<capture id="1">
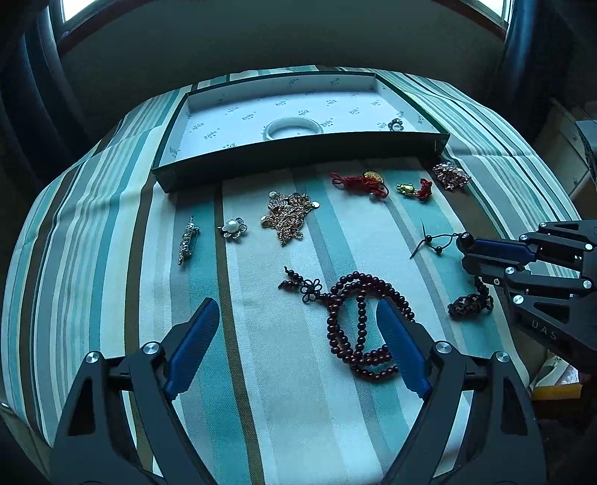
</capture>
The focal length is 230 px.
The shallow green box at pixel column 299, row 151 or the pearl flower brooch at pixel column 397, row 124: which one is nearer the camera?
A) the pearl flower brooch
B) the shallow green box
B) the shallow green box
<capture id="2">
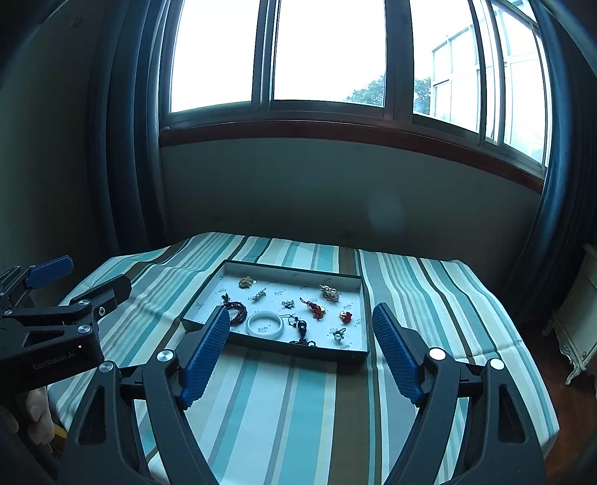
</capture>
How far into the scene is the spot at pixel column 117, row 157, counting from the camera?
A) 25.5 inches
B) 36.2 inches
A) 25.5 inches
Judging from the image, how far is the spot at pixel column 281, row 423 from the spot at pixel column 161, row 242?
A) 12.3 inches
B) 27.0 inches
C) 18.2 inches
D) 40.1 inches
D) 40.1 inches
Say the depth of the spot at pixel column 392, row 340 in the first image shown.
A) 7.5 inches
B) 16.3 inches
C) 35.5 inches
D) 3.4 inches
D) 3.4 inches
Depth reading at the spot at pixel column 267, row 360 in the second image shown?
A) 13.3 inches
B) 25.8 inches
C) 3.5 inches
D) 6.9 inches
A) 13.3 inches
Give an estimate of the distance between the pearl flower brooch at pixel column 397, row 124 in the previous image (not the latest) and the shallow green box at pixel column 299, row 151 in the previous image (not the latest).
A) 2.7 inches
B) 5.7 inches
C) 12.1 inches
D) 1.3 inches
B) 5.7 inches
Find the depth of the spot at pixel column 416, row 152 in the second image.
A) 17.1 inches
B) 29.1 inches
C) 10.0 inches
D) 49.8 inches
B) 29.1 inches
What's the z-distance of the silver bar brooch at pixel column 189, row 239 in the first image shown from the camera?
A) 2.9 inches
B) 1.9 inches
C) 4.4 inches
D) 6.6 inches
D) 6.6 inches
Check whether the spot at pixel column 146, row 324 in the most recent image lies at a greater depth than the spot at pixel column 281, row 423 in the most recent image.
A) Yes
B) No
A) Yes
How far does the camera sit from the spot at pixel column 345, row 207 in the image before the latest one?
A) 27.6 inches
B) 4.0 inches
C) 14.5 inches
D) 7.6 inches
D) 7.6 inches
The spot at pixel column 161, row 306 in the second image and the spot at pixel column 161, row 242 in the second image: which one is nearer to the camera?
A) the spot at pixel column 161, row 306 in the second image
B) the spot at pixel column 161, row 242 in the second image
A) the spot at pixel column 161, row 306 in the second image
